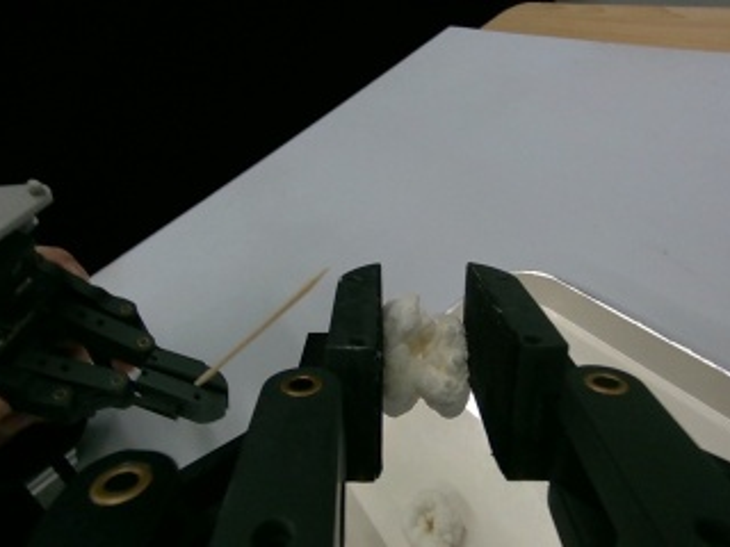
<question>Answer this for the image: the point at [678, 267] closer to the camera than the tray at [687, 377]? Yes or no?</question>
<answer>No</answer>
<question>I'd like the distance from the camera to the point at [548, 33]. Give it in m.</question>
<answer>0.489 metres</answer>
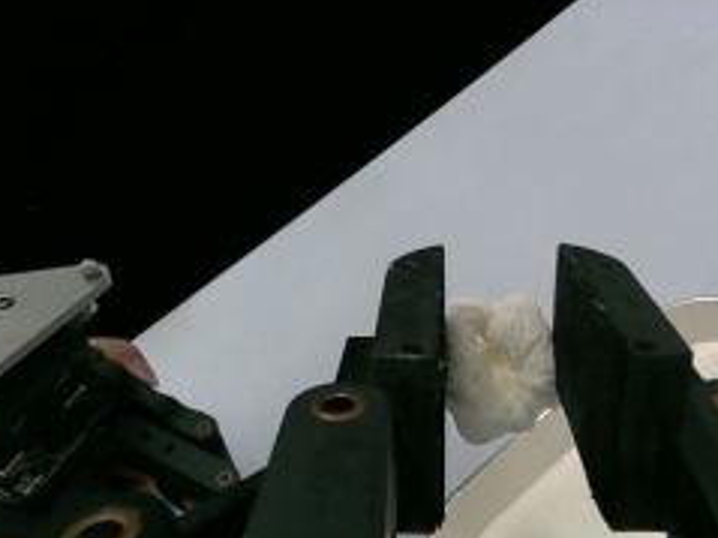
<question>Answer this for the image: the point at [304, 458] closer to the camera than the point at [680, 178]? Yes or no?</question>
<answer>Yes</answer>
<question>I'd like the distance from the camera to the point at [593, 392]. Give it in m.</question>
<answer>0.080 metres</answer>
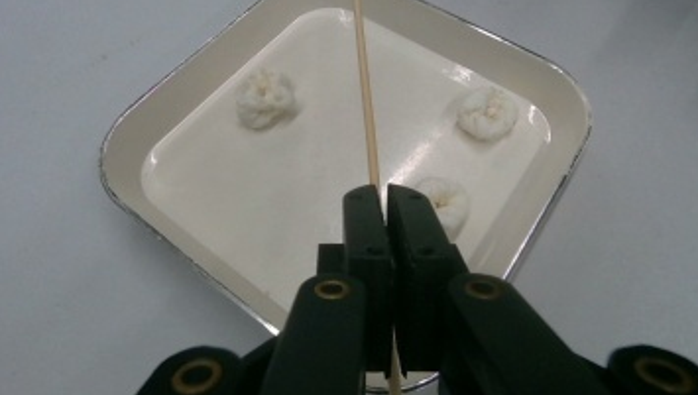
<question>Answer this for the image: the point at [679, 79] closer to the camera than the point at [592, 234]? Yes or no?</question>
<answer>No</answer>
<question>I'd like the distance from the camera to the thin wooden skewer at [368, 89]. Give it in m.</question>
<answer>0.190 metres</answer>
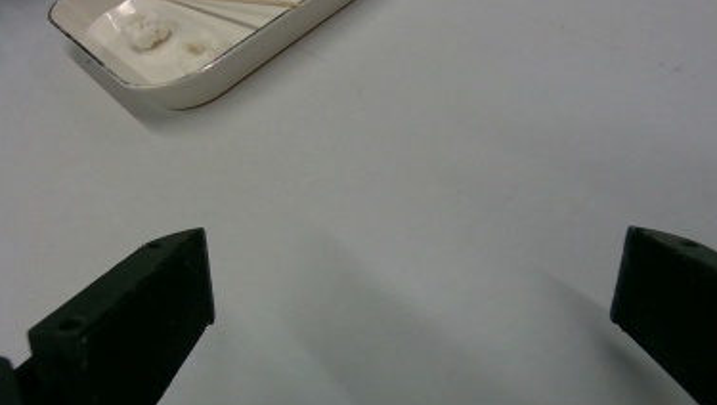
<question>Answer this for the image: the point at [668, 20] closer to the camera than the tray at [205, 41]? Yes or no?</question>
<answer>Yes</answer>
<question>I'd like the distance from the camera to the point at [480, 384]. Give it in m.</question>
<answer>0.099 metres</answer>
